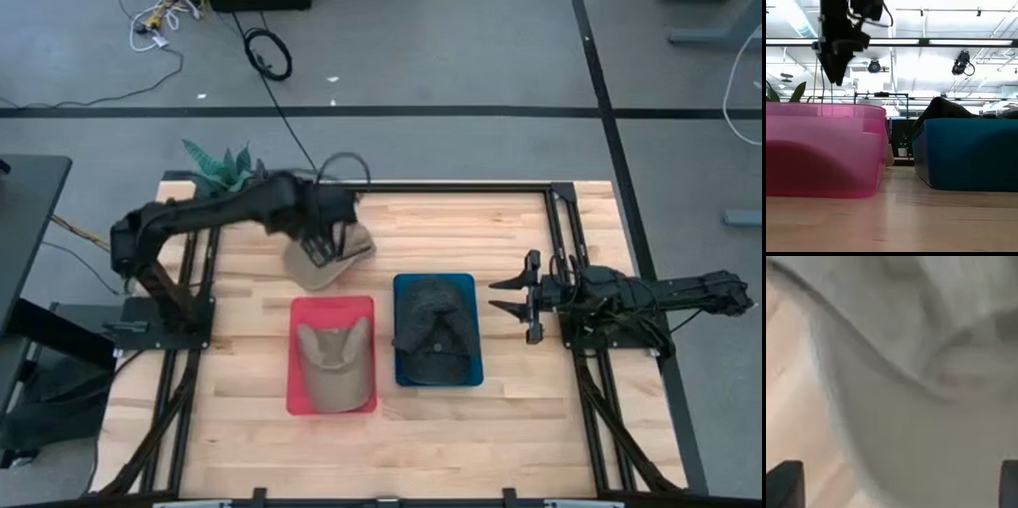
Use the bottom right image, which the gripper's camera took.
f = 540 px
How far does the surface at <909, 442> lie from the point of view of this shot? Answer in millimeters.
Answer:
296
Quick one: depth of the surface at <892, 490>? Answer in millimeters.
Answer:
295
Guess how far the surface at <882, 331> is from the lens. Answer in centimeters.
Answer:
28.2
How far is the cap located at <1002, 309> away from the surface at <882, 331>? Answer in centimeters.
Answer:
6.1
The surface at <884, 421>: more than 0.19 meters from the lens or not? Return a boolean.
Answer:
True
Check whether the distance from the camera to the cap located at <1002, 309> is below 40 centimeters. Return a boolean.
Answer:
True
